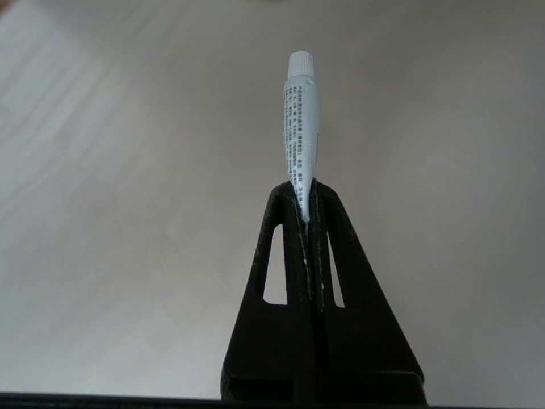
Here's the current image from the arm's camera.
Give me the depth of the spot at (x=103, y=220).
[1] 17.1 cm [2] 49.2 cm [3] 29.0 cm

1

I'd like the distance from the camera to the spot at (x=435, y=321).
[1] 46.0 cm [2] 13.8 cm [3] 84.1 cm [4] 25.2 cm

2

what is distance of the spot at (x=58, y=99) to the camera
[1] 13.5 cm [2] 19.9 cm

2

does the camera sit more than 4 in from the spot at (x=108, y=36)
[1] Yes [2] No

1

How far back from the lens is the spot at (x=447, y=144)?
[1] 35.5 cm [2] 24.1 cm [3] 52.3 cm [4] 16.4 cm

4

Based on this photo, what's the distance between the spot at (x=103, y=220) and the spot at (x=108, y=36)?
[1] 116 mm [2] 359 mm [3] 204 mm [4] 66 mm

1

